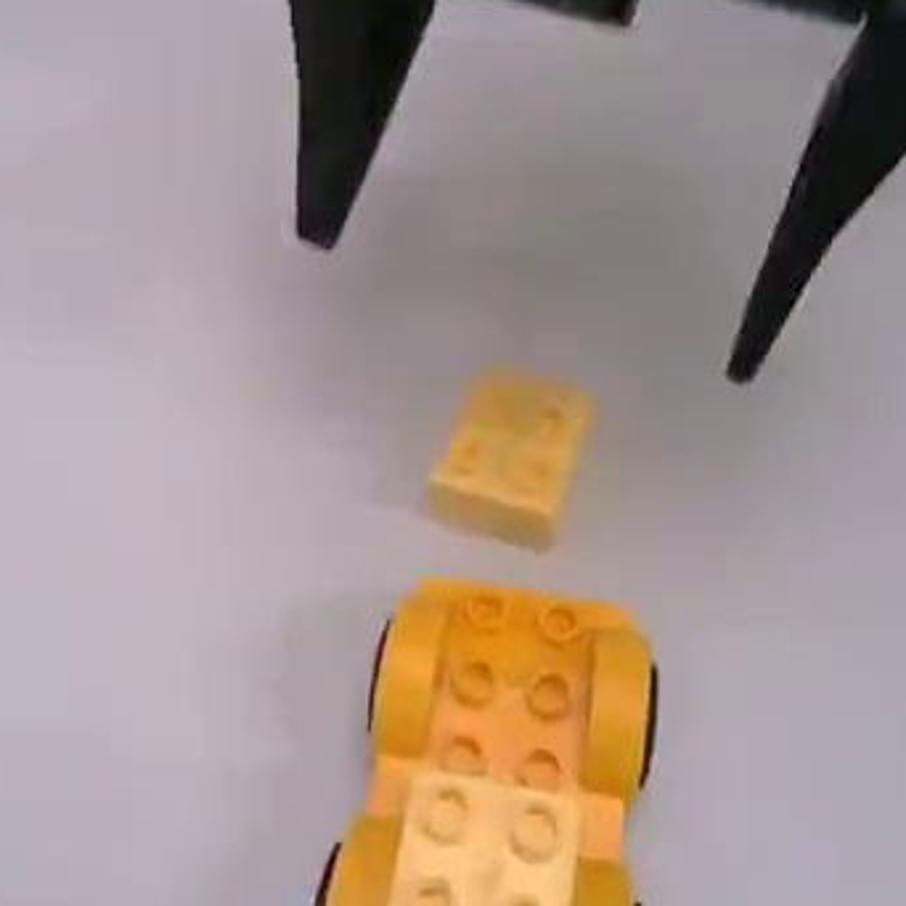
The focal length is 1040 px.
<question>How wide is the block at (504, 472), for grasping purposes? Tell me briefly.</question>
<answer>About 31 millimeters.</answer>
